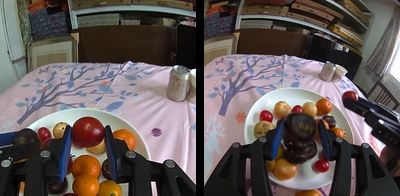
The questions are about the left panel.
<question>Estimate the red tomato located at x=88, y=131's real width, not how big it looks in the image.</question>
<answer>roughly 2.9 cm</answer>
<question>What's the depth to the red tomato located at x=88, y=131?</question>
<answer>roughly 10.9 cm</answer>
